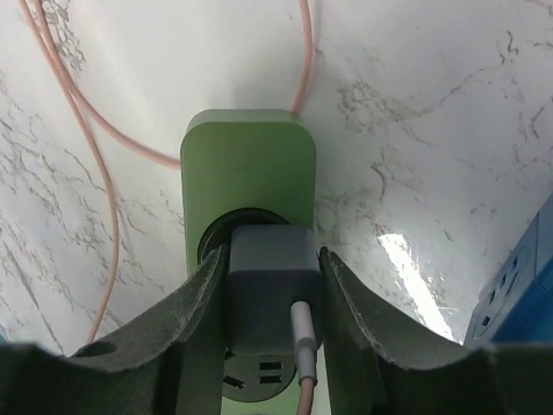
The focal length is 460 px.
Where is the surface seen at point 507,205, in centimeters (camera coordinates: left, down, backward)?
(-7.6, -0.1, -14.9)

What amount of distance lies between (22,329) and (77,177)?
0.157 meters

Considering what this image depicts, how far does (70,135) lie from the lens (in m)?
0.251

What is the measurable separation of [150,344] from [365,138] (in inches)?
4.55

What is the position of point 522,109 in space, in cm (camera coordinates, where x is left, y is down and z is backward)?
(-7.6, -3.0, -13.9)

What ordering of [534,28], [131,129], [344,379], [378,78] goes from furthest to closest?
[131,129]
[378,78]
[534,28]
[344,379]

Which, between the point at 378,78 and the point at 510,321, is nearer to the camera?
the point at 510,321

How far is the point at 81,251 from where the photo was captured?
0.276 meters

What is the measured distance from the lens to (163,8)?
19.5 cm

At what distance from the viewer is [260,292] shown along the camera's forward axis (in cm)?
13.0

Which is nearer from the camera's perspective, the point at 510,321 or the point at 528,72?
the point at 510,321

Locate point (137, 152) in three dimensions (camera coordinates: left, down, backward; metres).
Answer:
(0.070, -0.027, -0.228)

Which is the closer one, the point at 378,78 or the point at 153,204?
the point at 378,78

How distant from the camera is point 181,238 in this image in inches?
9.02

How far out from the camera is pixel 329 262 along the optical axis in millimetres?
131

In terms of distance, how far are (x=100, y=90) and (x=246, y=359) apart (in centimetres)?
15.1

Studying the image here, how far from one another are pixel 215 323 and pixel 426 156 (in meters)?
0.092

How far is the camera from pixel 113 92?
0.225 meters

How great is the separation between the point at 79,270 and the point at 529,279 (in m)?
0.254

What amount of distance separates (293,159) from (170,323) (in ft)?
0.252

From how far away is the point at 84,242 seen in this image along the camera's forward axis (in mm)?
272

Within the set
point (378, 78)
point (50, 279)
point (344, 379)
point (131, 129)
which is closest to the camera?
point (344, 379)

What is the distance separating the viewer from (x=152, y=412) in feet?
0.204
